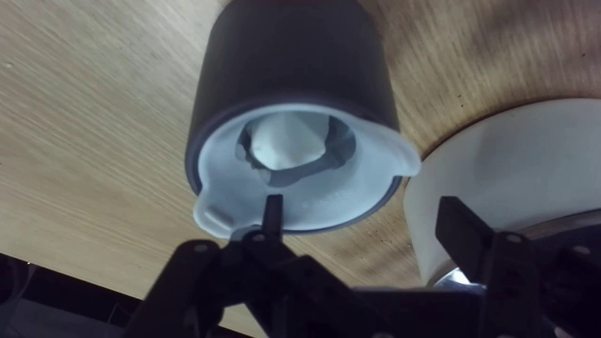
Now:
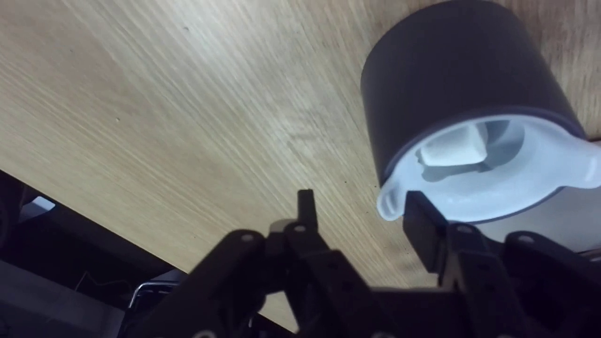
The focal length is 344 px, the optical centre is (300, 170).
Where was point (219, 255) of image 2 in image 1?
on the gripper
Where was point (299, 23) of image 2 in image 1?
[117, 37]
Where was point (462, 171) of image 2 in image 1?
[312, 172]
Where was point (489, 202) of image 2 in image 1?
[342, 203]
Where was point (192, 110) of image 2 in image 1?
[63, 144]
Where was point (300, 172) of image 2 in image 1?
hidden
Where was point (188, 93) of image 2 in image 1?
[50, 127]
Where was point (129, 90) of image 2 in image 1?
out of view
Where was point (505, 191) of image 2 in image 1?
[354, 188]
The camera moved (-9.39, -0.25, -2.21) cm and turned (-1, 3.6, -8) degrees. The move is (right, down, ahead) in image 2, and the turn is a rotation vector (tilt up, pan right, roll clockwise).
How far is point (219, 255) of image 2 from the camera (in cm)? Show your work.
Same point in image 1: it moves with the camera, so can't triangulate
Estimated depth ≈ 10.8 cm
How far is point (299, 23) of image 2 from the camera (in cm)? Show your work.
Same point in image 1: (117, 37)
Lens distortion: small
Corrected for the turn = (117, 37) rotated by (1, -3.6, 8) degrees = (109, -2)
Disparity in x = 109 − 299 = -190 px
Pixels from centre = 109 − 300 = -191 px
Depth = (focal length × move right − pixels from centre × move ahead) ÷ disparity = (344 × (-9.39) − (-191) × (-2.21)) ÷ (-190) = (-3230.16 − 422.11) ÷ (-190) = -3652.27 ÷ (-190) = 19.2 cm
